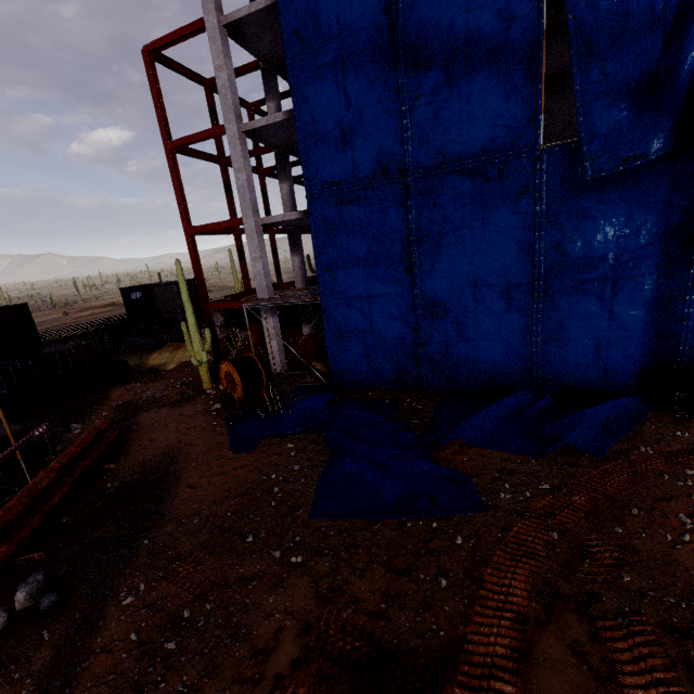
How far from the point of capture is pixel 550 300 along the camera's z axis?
11.6 meters

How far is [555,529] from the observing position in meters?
6.89

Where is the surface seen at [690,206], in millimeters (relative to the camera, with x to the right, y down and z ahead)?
(9582, -3920, 9688)

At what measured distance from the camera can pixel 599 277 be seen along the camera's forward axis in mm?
10898

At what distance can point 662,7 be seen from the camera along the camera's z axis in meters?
8.65

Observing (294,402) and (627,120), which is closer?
(627,120)

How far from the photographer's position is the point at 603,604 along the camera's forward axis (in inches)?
215

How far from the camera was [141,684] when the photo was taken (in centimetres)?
525

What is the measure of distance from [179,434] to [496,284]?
499 inches

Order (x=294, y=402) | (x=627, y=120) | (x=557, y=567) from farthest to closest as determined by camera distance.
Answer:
(x=294, y=402)
(x=627, y=120)
(x=557, y=567)

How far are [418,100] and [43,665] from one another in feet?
52.4

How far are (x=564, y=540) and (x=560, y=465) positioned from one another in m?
2.47

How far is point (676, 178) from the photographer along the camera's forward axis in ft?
31.6

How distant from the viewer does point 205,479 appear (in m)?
10.0

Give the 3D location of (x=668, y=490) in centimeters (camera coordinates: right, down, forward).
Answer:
(695, 311, 750)

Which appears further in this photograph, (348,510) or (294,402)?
(294,402)

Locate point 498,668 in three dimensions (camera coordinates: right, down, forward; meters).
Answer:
(2.10, 4.46, 4.82)

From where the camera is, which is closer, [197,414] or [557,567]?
[557,567]

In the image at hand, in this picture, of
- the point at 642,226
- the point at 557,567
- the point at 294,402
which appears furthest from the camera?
the point at 294,402

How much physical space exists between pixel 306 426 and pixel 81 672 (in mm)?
7569

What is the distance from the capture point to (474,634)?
5277 millimetres

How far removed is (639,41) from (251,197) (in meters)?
14.1

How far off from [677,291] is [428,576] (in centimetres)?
1093
